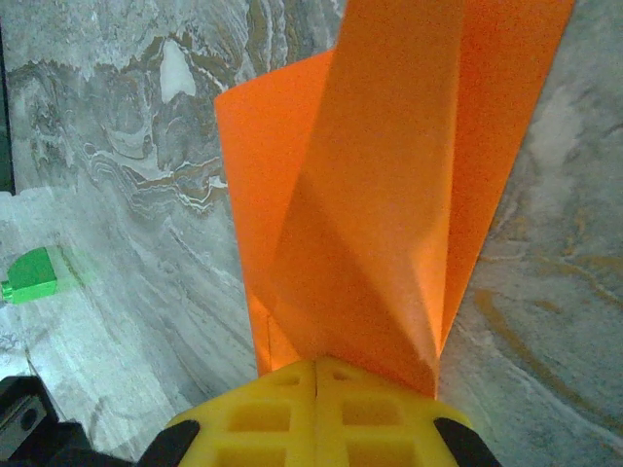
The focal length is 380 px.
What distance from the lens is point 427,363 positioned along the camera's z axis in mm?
71

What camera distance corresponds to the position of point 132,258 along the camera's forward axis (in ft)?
0.57

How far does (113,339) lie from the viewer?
22.3 centimetres

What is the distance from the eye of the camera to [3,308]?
55.1 centimetres

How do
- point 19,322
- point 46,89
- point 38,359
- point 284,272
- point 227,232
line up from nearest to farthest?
point 284,272
point 227,232
point 46,89
point 38,359
point 19,322

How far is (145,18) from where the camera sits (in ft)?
0.40

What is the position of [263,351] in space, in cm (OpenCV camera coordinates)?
(-1.4, 3.4, 10.9)

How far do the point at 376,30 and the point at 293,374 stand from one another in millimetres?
69

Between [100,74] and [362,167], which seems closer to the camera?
[362,167]

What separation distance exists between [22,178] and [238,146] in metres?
0.31

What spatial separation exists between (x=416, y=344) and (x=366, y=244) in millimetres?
21

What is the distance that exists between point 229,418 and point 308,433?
1.5 cm

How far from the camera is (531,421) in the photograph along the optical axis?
0.06 meters

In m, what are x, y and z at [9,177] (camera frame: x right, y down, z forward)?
(-0.271, -0.050, 0.336)

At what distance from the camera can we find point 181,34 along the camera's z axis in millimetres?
109

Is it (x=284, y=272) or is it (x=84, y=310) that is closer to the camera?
(x=284, y=272)

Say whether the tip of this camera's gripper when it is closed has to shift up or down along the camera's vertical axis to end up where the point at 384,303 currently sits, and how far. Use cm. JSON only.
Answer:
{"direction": "up", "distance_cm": 2.2}

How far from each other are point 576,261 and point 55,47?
235 millimetres

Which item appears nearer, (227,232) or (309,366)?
(309,366)

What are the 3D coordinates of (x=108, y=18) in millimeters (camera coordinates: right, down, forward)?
(-76, -80, 140)

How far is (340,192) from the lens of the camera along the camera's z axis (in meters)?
0.07

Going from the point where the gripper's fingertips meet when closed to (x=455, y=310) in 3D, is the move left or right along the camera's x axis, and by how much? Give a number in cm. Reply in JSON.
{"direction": "right", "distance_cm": 2.4}

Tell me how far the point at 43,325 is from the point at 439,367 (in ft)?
1.51

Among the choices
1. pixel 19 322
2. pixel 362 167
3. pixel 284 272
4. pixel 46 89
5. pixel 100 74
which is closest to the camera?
pixel 362 167

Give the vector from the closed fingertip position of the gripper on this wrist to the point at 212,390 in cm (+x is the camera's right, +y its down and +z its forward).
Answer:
(-3.9, 2.4, 4.9)

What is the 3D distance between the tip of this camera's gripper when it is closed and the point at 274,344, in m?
0.02

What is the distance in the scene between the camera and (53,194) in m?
0.25
